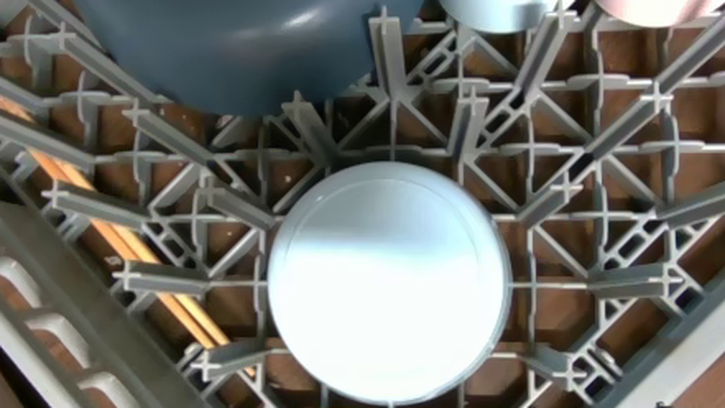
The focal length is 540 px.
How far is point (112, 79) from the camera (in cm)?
28.4
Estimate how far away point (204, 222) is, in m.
0.311
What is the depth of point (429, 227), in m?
0.219
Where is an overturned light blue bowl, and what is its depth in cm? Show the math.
Position in the image: (390, 282)
Endpoints: (302, 197), (474, 369)
Span in the image = √((474 − 302)² + (369 − 197)²) = 243 px
True span ≈ 10.2 cm
Depth = focal length × true span / span in the image = 540 × 10.2 / 243 = 22.7 cm
